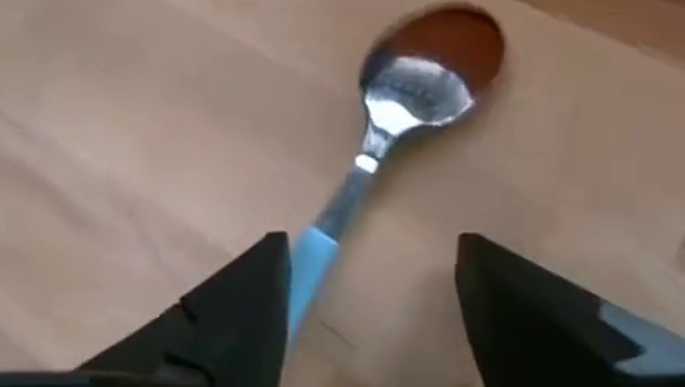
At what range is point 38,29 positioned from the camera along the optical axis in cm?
14.2

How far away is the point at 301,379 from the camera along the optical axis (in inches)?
4.16

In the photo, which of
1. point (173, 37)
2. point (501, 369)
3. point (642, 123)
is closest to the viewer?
point (501, 369)

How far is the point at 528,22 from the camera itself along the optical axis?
4.76 inches

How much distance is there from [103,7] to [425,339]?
11.8cm

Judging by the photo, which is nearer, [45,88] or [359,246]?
[359,246]

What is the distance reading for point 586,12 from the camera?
11.9 cm

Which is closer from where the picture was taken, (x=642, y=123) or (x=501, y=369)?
(x=501, y=369)

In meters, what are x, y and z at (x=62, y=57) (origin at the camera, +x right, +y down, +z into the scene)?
(-0.074, -0.036, 0.138)

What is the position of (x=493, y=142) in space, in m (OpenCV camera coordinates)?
(0.032, -0.011, 0.114)

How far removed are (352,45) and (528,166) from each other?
0.048 metres

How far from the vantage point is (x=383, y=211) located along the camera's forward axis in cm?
11.3

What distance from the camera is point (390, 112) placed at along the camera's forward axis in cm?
11.5

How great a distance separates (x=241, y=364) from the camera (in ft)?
0.221

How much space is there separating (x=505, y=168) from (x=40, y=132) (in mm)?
112

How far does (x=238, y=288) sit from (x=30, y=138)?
8.7 centimetres

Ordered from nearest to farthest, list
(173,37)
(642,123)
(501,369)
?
(501,369) < (642,123) < (173,37)

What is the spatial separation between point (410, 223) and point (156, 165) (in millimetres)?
60

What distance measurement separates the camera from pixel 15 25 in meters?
0.144

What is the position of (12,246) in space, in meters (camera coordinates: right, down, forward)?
(-0.077, 0.012, 0.123)

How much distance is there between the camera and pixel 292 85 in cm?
12.5

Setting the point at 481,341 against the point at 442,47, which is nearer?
the point at 481,341

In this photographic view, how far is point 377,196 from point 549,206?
3.4cm
